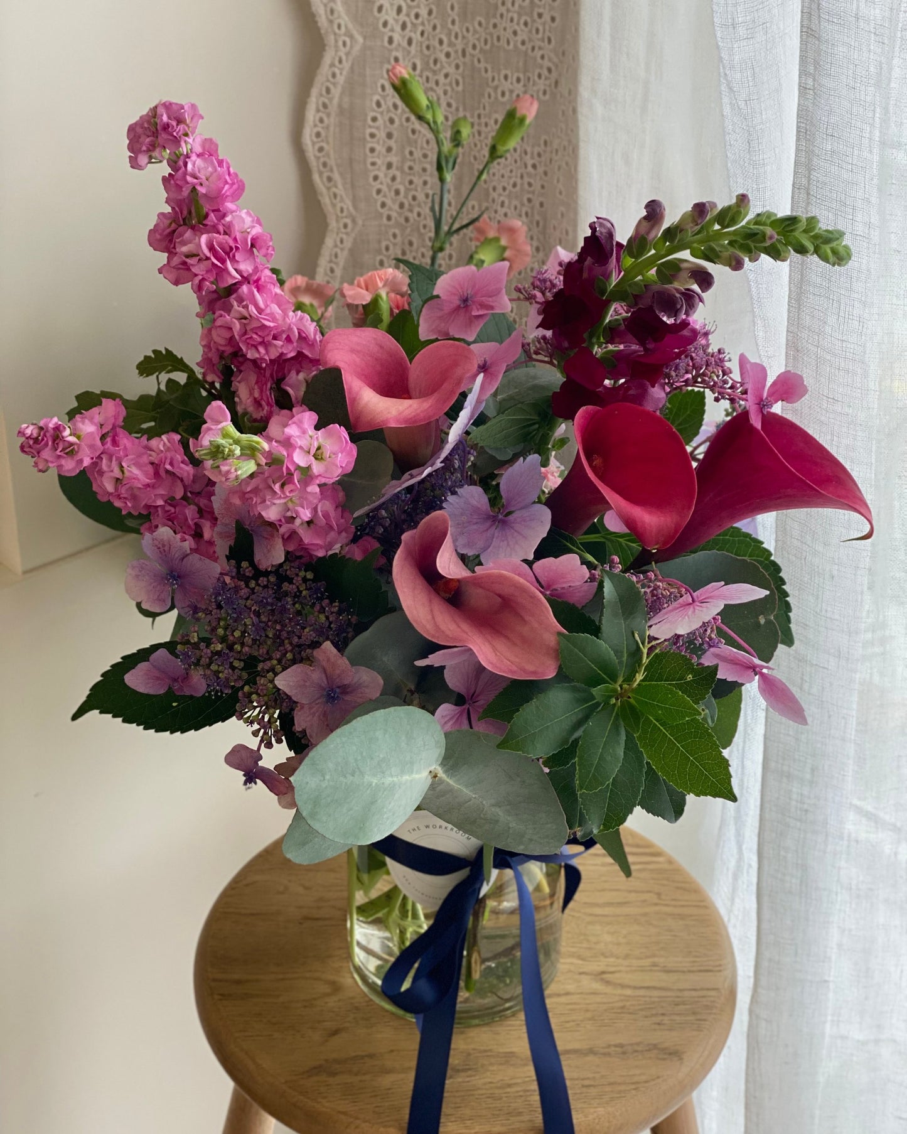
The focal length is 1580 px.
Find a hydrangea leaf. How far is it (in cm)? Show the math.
Position in the image: (153, 703)
Edge pixels: (90, 689), (235, 714)
Size in the image = sqrt((235 - 90)**2 + (714 - 689)**2) = 147 px
Real size ~ 7.8 cm
Distance = focal length * real size / size in the image = 1580 * 7.8 / 147 = 83.8 cm
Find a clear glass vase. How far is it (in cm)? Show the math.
Position in the image: (483, 937)
Edge pixels: (347, 918), (558, 948)
Size in the image = sqrt((558 - 347)**2 + (948 - 918)**2) = 213 px
Real size ~ 13.3 cm
Distance = focal length * real size / size in the image = 1580 * 13.3 / 213 = 98.7 cm
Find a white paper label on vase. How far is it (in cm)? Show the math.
Position in the image: (437, 841)
Edge pixels: (423, 908), (441, 819)
Size in the image = sqrt((441 - 423)**2 + (908 - 819)**2) = 91 px
Real size ~ 5.3 cm
Distance = focal length * real size / size in the image = 1580 * 5.3 / 91 = 92.0 cm
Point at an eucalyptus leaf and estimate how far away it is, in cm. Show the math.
Position in the image: (368, 773)
Edge pixels: (309, 822), (435, 720)
Size in the image = sqrt((435 - 309)**2 + (822 - 720)**2) = 162 px
Real size ~ 7.3 cm
Distance = focal length * real size / size in the image = 1580 * 7.3 / 162 = 71.2 cm
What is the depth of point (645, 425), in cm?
74.3
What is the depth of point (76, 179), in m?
0.979
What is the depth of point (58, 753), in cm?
110.2
